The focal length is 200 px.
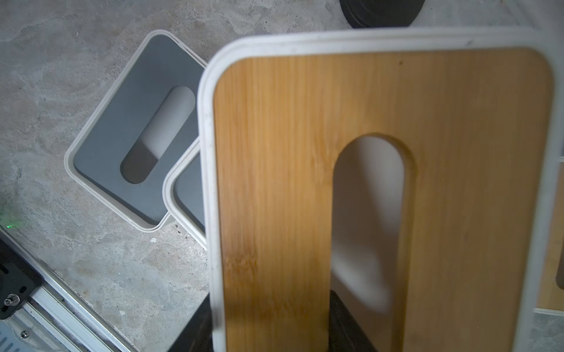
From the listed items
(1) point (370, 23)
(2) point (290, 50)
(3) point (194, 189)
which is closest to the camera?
(2) point (290, 50)

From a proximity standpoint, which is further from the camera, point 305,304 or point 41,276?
point 41,276

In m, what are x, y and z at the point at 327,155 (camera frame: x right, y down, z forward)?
(0.019, -0.010, 0.068)

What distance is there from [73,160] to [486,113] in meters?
0.335

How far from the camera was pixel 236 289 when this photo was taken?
72 millimetres

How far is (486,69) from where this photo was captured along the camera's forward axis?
0.214 feet

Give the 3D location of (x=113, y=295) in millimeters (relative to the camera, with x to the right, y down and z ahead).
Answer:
(-232, 147, 286)

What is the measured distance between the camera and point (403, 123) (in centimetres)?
6.7

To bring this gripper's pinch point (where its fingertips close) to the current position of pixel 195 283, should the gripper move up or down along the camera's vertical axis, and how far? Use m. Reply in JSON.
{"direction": "down", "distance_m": 0.081}

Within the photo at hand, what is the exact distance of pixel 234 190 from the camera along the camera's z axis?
6.9 cm

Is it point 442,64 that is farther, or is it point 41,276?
point 41,276

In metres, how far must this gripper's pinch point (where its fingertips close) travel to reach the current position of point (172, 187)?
0.099

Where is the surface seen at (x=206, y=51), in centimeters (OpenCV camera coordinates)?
(-9.2, -17.4, 27.2)

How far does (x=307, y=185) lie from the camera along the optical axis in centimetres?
6.9

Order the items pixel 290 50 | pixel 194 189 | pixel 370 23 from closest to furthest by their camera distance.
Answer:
1. pixel 290 50
2. pixel 194 189
3. pixel 370 23

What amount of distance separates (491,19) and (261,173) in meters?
0.450

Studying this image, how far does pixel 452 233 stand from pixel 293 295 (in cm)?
6.2

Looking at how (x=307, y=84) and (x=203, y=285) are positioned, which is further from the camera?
(x=203, y=285)

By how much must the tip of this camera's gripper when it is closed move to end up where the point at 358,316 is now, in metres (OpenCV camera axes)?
(0.043, 0.011, 0.006)

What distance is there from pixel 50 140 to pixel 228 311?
365 millimetres

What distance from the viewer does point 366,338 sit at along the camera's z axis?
0.065m

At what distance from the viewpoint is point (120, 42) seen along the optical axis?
26.8cm

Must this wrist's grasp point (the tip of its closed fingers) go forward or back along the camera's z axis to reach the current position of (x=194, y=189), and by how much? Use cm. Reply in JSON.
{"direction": "forward", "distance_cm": 4.5}

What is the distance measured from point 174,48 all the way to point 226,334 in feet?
0.839

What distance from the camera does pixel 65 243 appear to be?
0.279 meters

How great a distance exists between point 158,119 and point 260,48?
20.7 cm

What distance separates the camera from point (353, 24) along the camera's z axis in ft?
0.885
